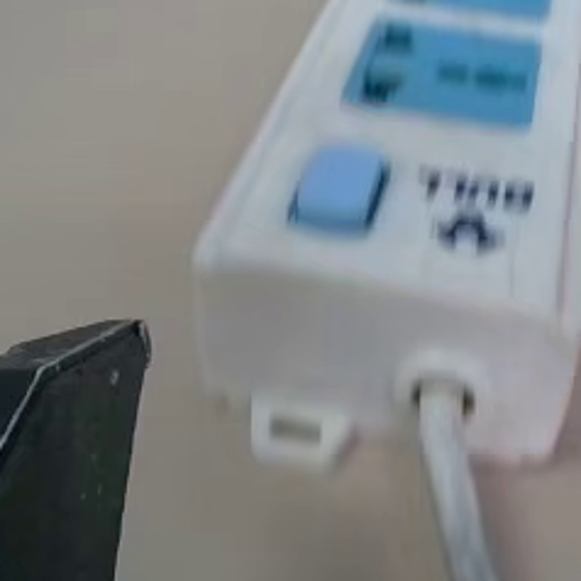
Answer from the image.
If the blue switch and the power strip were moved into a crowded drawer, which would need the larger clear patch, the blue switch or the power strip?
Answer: the power strip
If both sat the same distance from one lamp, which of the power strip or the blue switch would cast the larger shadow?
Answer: the power strip
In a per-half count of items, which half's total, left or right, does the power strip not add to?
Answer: left
